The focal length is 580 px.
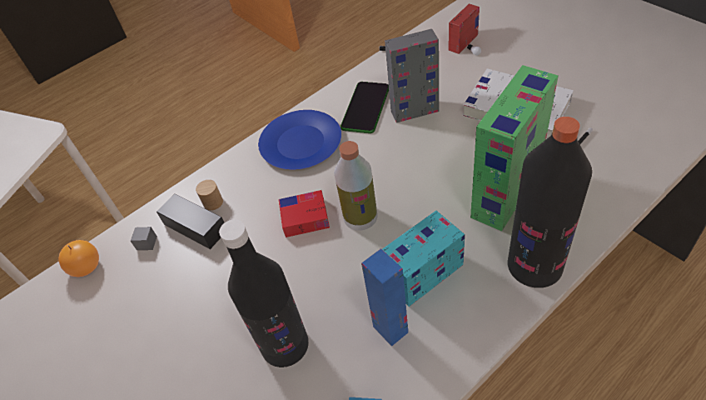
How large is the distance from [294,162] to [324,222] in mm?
175

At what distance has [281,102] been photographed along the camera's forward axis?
2430 mm

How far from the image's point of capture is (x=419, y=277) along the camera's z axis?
88.6 centimetres

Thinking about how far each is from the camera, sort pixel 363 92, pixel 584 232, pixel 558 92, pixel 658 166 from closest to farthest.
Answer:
pixel 584 232 → pixel 658 166 → pixel 558 92 → pixel 363 92

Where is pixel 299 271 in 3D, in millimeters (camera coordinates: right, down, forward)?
(-92, 121, 996)

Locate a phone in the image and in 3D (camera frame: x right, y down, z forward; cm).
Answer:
(365, 107), at (2.5, -19.3, 122.8)

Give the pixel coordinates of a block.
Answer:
(191,221)

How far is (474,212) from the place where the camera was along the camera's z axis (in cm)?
100.8

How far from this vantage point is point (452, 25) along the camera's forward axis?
127.3cm

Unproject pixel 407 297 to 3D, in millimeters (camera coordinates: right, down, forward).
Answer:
(85, 150, 906)

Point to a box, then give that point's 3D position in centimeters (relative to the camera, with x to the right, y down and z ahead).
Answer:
(303, 213), at (-8.8, 2.4, 103.7)

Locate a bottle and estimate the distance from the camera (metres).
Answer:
(264,299), 0.744 metres

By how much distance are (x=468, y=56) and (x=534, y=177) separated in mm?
627

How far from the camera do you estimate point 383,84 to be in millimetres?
1269

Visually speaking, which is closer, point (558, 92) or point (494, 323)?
point (494, 323)

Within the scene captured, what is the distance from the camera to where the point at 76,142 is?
241.6 cm

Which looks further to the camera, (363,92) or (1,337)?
(363,92)

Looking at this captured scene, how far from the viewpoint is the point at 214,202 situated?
1.092m

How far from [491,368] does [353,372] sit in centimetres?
20.3

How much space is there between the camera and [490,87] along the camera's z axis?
119.1 centimetres

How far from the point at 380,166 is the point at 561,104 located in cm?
37.4
